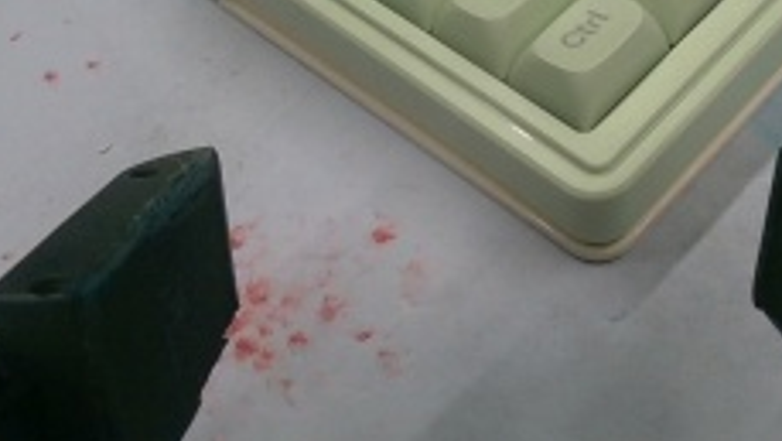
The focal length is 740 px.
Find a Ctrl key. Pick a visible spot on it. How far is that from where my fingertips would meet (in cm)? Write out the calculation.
Where the fingertips would meet: pixel (491, 211), depth: about 10.8 cm
Ctrl key: pixel (599, 46), depth: about 12.0 cm
Ahead = object depth - fingertip depth = 12.0 - 10.8 = 1.2 cm
Right of the fingertips: about 1.8 cm
Down from the fingertips: about -2.7 cm
Straight-line distance = sqrt(ahead^2 + right^2 + down^2) = sqrt(1.2^2 + 1.8^2 + (-2.7)^2) = 3.5 cm
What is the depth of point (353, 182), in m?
0.154
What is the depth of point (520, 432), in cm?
12.2
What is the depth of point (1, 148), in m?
0.182
